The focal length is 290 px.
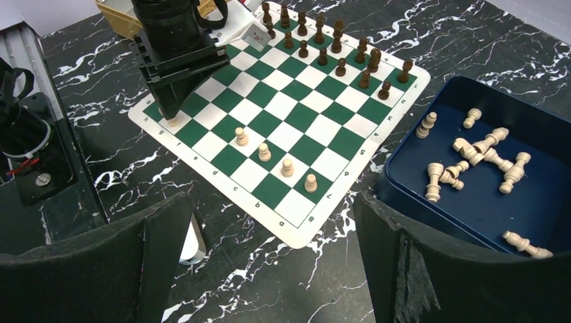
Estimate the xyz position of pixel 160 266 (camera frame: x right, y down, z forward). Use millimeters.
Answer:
(-49, 40, 114)

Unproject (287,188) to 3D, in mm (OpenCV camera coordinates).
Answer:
(2, 29, 366)

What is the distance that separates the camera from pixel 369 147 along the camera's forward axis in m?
0.379

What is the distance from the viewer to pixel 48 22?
1.888 ft

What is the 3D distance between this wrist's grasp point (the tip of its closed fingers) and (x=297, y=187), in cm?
21.7

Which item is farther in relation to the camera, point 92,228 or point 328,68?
point 328,68

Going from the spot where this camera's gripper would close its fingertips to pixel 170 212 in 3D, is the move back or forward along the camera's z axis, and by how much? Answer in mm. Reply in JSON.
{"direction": "back", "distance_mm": 25}

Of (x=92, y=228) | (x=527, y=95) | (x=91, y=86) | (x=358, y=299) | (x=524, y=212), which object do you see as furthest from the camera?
(x=91, y=86)

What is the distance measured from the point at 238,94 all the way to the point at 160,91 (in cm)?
12.1

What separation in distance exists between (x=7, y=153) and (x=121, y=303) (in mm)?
450

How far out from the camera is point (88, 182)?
394 millimetres

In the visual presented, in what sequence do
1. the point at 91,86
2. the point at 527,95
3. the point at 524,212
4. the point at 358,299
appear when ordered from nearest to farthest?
the point at 358,299 → the point at 524,212 → the point at 527,95 → the point at 91,86

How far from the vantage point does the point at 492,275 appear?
2.03 inches

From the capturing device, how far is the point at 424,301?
0.076 meters

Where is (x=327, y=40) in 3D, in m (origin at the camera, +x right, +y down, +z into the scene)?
(0.070, -0.208, 0.487)

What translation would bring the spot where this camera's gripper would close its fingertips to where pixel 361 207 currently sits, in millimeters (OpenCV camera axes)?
(42, 2, -16)

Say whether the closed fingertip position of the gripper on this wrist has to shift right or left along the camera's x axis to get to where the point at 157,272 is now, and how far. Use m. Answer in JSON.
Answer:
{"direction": "left", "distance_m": 0.042}

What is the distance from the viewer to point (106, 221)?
0.367m

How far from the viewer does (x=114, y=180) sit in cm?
38.9

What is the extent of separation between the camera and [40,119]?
408 mm

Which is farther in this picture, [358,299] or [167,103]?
[167,103]

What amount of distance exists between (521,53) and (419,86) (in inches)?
7.14

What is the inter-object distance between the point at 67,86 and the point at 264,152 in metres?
0.371

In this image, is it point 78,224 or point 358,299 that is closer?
point 358,299

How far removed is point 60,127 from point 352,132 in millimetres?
437

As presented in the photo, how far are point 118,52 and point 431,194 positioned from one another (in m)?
0.547

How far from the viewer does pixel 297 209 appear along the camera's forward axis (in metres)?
0.351
